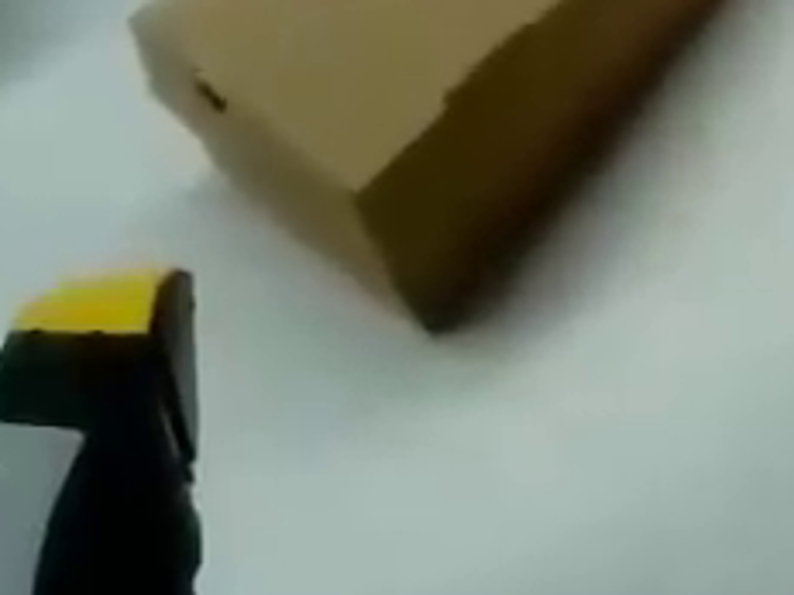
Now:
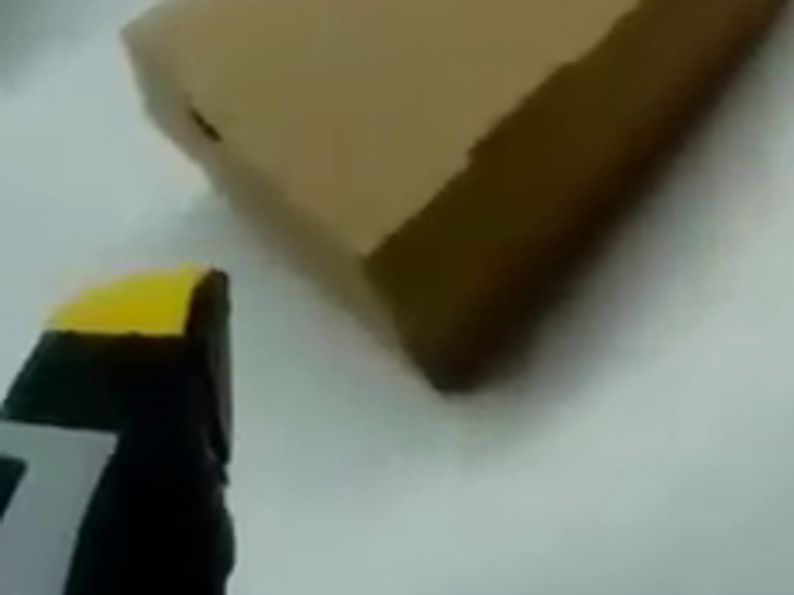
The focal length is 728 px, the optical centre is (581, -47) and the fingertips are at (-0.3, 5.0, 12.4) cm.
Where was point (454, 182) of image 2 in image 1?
[433, 126]
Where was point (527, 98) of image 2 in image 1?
[495, 50]
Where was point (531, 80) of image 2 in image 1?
[497, 36]
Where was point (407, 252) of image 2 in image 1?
[394, 191]
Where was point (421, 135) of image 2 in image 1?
[401, 87]
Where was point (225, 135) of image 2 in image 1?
[230, 103]
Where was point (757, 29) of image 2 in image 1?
[710, 0]
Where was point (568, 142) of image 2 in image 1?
[530, 104]
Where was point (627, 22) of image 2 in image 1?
out of view
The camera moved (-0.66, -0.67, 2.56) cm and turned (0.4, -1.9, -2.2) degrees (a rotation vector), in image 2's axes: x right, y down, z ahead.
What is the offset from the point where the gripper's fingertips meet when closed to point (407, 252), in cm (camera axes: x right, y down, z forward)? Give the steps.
Match in image 1: (394, 191)
Lens distortion: too large to triangulate
Depth by eye ≈ 16.5 cm
Right of the camera ≈ -4.3 cm
Down from the camera ≈ 7.4 cm
Offset = (right, down, depth) − fingertips = (-4.3, 7.4, 16.5) − (-0.3, 5.0, 12.4) = (-4.0, 2.4, 4.1) cm
If I closed now, would that point be between the fingertips? no
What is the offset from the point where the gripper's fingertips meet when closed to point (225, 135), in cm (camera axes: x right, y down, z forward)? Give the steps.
Match in image 1: (230, 103)
Lens distortion: too large to triangulate
Depth by eye ≈ 18.7 cm
Right of the camera ≈ -10.3 cm
Down from the camera ≈ 5.3 cm
Offset = (right, down, depth) − fingertips = (-10.3, 5.3, 18.7) − (-0.3, 5.0, 12.4) = (-10.0, 0.3, 6.3) cm
If I closed now, would that point be between the fingertips? no
